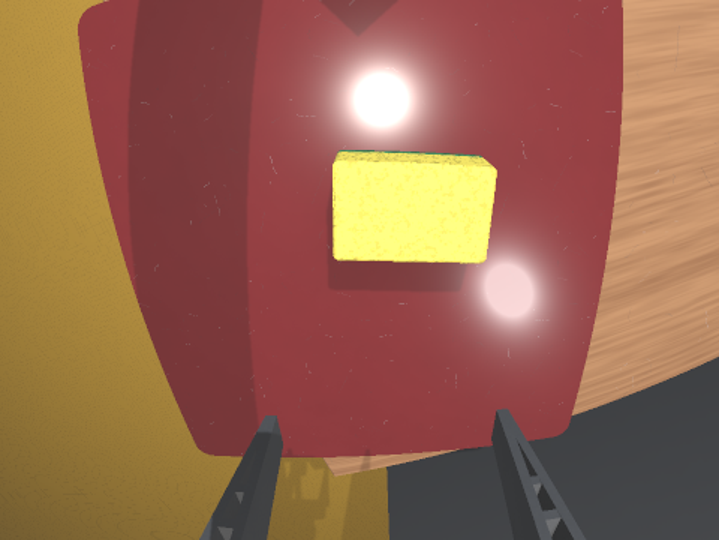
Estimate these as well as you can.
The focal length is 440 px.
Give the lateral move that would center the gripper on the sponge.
1.8 cm to the right
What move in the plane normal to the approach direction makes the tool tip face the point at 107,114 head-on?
20.0 cm to the left, 8.5 cm up
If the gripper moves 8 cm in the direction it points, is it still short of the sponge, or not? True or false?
true
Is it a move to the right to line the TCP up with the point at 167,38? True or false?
false
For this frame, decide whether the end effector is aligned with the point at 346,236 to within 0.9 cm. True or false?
false
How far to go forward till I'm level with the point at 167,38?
19.8 cm
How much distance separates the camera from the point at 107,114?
26.9 cm
